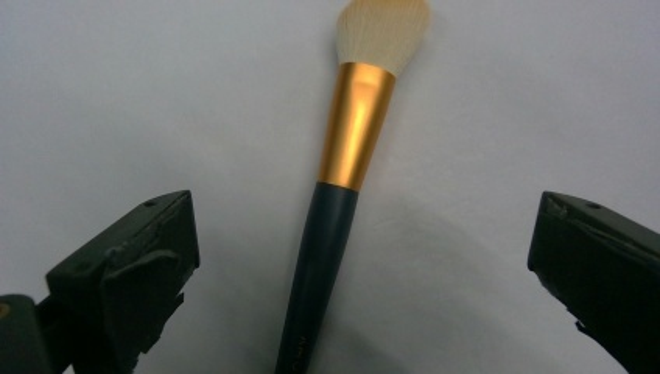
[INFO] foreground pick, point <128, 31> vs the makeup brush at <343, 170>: The makeup brush at <343, 170>.
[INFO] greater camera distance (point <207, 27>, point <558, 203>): Point <207, 27>.
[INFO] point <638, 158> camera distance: 13.8cm.
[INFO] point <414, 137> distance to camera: 14.1cm.
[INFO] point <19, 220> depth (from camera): 14.2cm.
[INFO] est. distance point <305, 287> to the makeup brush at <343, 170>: 4.5cm.
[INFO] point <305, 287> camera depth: 12.5cm.
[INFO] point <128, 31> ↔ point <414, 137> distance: 13.3cm.
